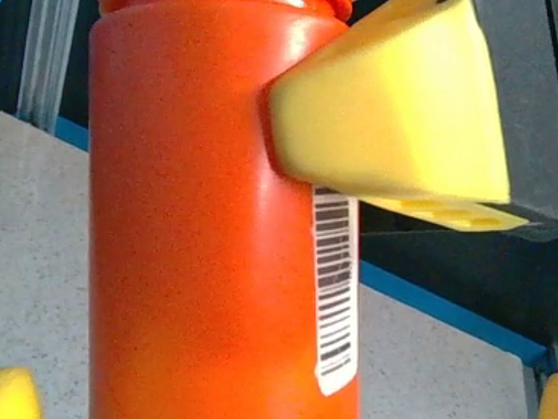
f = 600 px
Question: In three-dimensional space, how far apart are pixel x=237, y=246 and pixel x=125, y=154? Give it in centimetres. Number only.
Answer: 2.3

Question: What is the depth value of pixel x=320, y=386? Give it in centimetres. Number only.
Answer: 9.8

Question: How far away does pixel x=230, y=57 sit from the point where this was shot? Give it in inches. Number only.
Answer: 3.6

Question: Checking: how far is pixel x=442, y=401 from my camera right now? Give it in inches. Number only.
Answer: 22.9

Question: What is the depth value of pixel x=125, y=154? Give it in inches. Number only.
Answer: 3.7

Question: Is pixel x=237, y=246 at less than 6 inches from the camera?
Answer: yes

